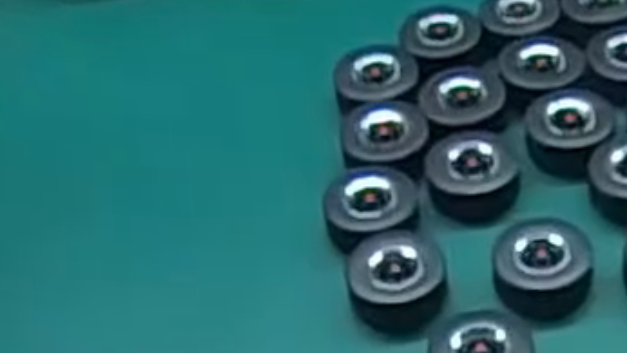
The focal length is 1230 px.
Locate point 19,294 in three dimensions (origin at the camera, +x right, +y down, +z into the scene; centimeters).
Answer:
(-12.1, 4.9, 53.0)

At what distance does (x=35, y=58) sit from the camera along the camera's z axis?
611 millimetres

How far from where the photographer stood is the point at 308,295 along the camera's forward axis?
51.7 centimetres

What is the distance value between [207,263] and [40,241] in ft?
0.235

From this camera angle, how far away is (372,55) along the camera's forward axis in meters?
0.551

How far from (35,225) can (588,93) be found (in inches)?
9.64

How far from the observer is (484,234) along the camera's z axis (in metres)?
0.483

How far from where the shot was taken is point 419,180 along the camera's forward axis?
499 millimetres

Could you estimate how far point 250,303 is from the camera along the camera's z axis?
1.714 ft

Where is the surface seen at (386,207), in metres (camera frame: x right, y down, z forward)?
(0.029, 0.012, 0.490)

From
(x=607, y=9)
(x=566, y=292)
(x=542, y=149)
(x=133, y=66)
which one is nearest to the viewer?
(x=566, y=292)

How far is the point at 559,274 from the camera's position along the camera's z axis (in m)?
0.456

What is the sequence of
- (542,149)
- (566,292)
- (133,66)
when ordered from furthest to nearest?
(133,66), (542,149), (566,292)

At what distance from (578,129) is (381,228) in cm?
9.6

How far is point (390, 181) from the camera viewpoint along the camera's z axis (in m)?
0.496

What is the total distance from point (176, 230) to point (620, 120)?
7.87 inches

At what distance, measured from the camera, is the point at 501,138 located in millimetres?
509

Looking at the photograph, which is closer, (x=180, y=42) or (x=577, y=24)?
(x=577, y=24)

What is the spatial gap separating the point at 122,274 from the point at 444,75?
16.3 cm

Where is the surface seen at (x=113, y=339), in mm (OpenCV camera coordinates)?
(-80, 66, 512)

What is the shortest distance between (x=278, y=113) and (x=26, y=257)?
130mm

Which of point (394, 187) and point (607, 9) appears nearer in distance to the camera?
point (394, 187)

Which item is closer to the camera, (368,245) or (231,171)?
(368,245)
